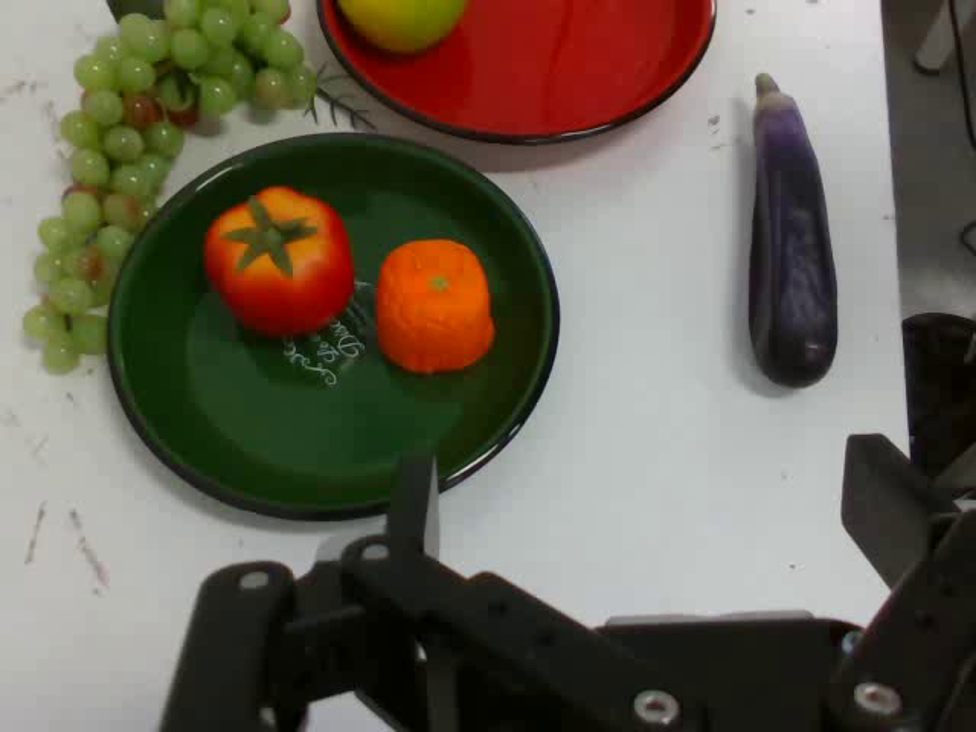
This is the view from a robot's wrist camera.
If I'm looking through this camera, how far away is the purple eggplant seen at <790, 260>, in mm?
474 mm
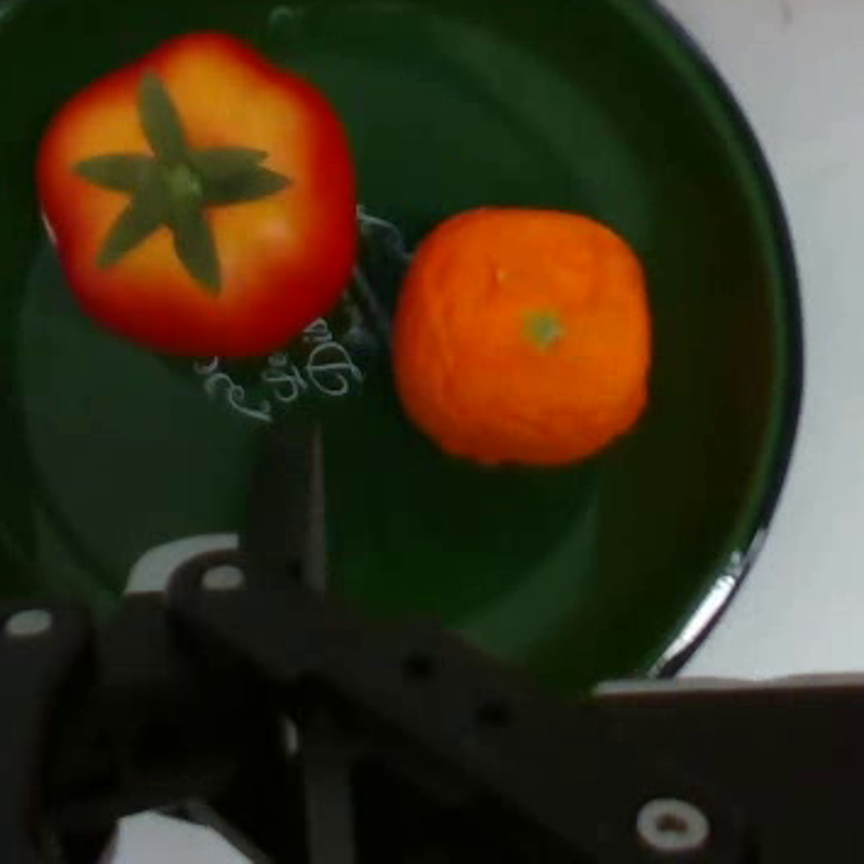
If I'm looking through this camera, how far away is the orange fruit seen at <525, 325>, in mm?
316 mm
